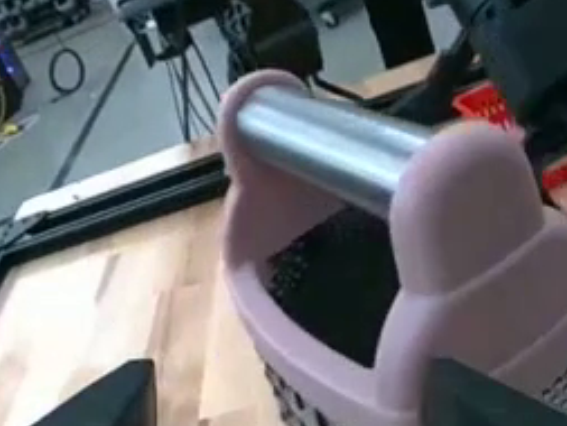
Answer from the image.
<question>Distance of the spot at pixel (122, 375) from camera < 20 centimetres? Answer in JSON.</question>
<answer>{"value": true}</answer>
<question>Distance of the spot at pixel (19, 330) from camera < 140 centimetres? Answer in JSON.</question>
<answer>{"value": true}</answer>
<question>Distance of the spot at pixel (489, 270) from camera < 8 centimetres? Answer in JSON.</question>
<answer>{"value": false}</answer>
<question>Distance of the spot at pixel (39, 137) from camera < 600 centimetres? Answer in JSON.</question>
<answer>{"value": true}</answer>
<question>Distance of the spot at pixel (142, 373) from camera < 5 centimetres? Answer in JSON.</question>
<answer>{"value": false}</answer>
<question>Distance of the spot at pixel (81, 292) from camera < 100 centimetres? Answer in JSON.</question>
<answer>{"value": true}</answer>
